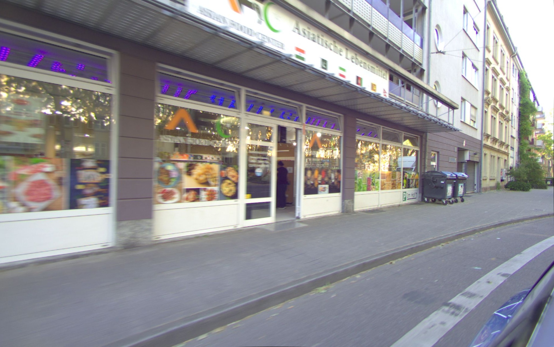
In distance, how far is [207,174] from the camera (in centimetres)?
562

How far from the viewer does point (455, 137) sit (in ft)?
54.6

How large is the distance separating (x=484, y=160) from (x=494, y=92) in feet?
24.2

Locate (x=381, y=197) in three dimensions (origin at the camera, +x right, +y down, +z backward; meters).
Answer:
(4.06, 0.96, -10.70)

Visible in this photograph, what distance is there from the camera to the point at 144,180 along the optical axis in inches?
183

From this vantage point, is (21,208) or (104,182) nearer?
(21,208)

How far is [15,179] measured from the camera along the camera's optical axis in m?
3.68

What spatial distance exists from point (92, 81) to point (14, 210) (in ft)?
6.49

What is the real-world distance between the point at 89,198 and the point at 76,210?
0.74 feet

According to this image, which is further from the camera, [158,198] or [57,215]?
[158,198]

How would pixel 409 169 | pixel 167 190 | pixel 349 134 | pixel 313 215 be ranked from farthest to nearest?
pixel 409 169 → pixel 349 134 → pixel 313 215 → pixel 167 190

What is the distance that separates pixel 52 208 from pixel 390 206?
406 inches

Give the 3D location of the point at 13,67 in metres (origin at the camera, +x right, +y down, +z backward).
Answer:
(-3.32, -1.25, -3.66)

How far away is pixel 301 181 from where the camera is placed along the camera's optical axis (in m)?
7.56

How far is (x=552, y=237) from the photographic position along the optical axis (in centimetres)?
687

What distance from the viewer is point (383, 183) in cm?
1080

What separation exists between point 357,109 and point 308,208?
3.53m

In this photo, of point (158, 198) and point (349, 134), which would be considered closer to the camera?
point (158, 198)

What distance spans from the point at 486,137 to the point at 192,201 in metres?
25.2

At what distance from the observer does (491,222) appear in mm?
8412

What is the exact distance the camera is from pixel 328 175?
8332 millimetres

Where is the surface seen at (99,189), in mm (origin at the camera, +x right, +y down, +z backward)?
(-2626, 280, -4336)

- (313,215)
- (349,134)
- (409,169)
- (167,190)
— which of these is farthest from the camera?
(409,169)
